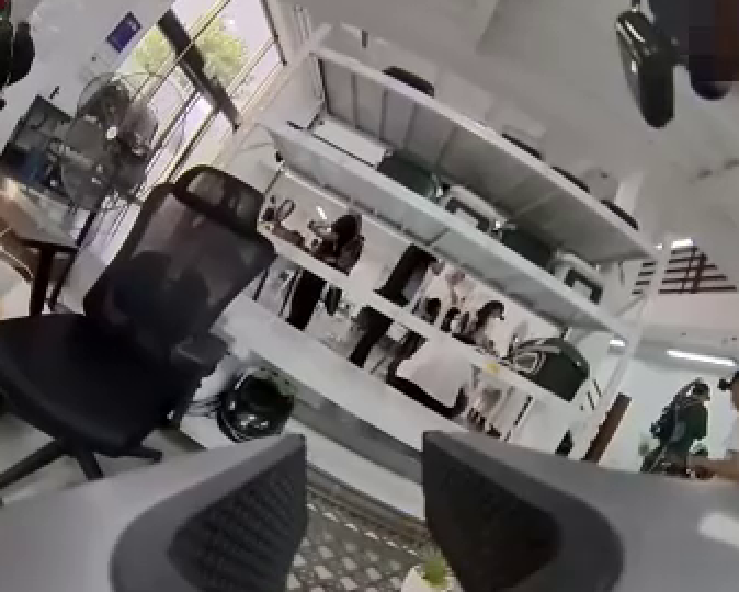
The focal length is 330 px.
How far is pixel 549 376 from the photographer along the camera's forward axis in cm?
132.7

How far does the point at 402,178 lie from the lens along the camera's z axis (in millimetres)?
1402

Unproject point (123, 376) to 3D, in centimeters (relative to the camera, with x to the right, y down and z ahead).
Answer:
(-72.6, 24.6, 83.8)

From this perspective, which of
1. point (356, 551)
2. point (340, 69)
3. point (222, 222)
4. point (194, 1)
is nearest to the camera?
point (356, 551)

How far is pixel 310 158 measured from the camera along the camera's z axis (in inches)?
57.77

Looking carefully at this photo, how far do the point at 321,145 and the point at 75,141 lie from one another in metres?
2.727

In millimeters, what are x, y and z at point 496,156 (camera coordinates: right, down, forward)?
(581, -632, 1367)

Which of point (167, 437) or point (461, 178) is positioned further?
point (461, 178)

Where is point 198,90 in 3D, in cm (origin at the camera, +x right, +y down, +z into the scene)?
(-311.0, -366.9, 491.7)

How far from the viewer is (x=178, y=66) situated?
4.152m

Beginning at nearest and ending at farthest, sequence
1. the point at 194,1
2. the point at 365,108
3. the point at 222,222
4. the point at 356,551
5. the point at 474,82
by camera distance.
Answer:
the point at 356,551
the point at 222,222
the point at 365,108
the point at 474,82
the point at 194,1

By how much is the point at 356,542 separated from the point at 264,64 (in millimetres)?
8274

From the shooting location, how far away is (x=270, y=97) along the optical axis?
1.256 meters

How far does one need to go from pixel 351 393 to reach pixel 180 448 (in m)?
0.777

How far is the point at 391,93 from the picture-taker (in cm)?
133.1

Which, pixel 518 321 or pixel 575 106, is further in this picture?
pixel 518 321

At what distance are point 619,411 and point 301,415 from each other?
4263mm

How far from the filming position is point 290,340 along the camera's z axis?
1571 millimetres

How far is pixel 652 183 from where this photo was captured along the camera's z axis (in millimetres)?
1755

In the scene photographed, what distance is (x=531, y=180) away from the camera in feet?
4.539

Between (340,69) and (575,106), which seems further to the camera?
(575,106)

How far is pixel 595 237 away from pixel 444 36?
1614mm

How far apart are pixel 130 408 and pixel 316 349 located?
3.353 feet
